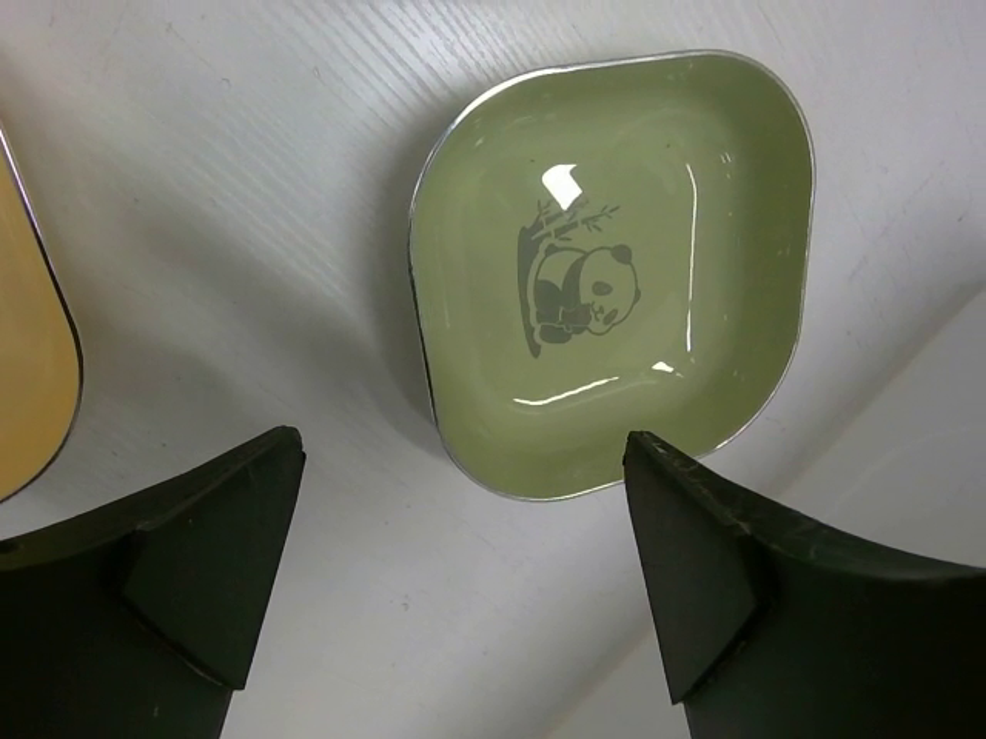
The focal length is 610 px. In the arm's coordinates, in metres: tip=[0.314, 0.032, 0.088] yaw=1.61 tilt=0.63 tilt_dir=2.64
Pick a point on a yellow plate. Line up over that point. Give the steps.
Yellow plate: at (39, 342)
Going straight down, the gripper lands at: (394, 350)
Error right in the image ≈ -0.106 m
Error up in the image ≈ 0.016 m
Image right, in the arm's axes = (cos(yaw), sin(yaw)) = (cos(1.61), sin(1.61)) = (-0.039, 0.999)
Image up, in the arm's axes = (-sin(yaw), cos(yaw)) = (-0.999, -0.039)
Move = error right * image right + error up * image up = -0.106 * (-0.039, 0.999) + 0.016 * (-0.999, -0.039) = (-0.012, -0.107) m
Target = tip + move = (0.314, 0.032) + (-0.012, -0.107) = (0.302, -0.075) m
Length of the move = sqrt((-0.012)^2 + (-0.107)^2) = 0.108 m
Lined up before moving (within 0.02 m)? 0.108 >= 0.02, so no
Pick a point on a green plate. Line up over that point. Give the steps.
Green plate: at (610, 214)
Going straight down, the gripper lands at: (394, 350)
Error right in the image ≈ 0.082 m
Error up in the image ≈ 0.045 m
Image right, in the arm's axes = (cos(yaw), sin(yaw)) = (cos(1.61), sin(1.61)) = (-0.039, 0.999)
Image up, in the arm's axes = (-sin(yaw), cos(yaw)) = (-0.999, -0.039)
Move = error right * image right + error up * image up = 0.082 * (-0.039, 0.999) + 0.045 * (-0.999, -0.039) = (-0.048, 0.080) m
Target = tip + move = (0.314, 0.032) + (-0.048, 0.080) = (0.266, 0.112) m
Length of the move = sqrt((-0.048)^2 + 0.080^2) = 0.093 m
Lined up before moving (within 0.02 m)? 0.093 >= 0.02, so no
